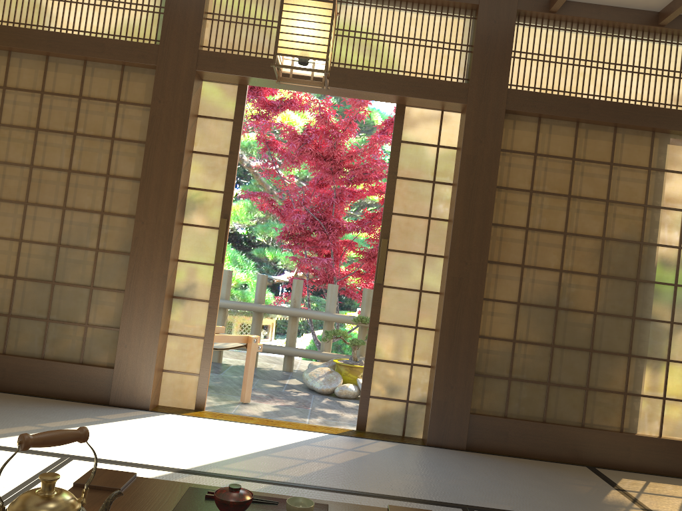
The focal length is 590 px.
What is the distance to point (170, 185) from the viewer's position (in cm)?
383

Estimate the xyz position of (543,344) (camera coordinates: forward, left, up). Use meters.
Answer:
(3.88, -1.33, -0.58)

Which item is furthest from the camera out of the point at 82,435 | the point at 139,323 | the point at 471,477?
the point at 139,323

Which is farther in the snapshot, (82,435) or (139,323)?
(139,323)

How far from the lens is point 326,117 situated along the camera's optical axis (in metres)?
6.07

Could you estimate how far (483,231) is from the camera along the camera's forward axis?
3.82 m

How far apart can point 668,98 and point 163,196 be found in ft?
11.2

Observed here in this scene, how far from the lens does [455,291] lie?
3809 mm

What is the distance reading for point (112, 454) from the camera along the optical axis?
2.87 metres

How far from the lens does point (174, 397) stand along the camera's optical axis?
398 cm

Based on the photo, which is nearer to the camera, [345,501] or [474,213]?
[345,501]

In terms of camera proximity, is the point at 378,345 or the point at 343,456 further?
the point at 378,345

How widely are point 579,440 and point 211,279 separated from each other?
2637 millimetres

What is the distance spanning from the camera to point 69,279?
3.90 m

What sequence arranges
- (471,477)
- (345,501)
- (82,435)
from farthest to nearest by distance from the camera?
1. (471,477)
2. (345,501)
3. (82,435)

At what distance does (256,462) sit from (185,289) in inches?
56.3

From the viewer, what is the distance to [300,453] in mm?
3265

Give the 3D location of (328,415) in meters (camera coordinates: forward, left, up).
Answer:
(4.71, 0.10, -1.28)

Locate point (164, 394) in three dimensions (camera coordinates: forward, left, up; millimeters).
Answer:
(3982, 1192, -941)

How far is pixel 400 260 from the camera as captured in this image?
4.02 m

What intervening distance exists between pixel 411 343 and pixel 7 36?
3352 mm

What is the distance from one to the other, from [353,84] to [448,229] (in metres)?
1.14

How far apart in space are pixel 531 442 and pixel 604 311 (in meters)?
0.98
